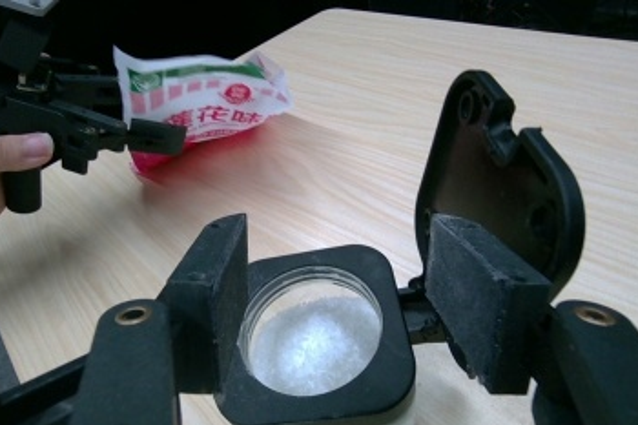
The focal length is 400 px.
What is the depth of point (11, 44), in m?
0.231
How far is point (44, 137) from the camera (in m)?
0.245
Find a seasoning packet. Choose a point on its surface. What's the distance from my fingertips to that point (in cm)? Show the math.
Where the fingertips would meet: at (337, 241), depth ≈ 11.2 cm
Seasoning packet: at (214, 95), depth ≈ 30.0 cm
Forward = object depth - fingertip depth = 30.0 - 11.2 = 18.8 cm
Right of the fingertips ≈ -7.8 cm
Down from the fingertips ≈ -9.9 cm
Total distance = √(forward² + right² + down²) = √(18.8² + (-7.8)² + (-9.9)²) = 22.6 cm
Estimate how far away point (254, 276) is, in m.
0.176
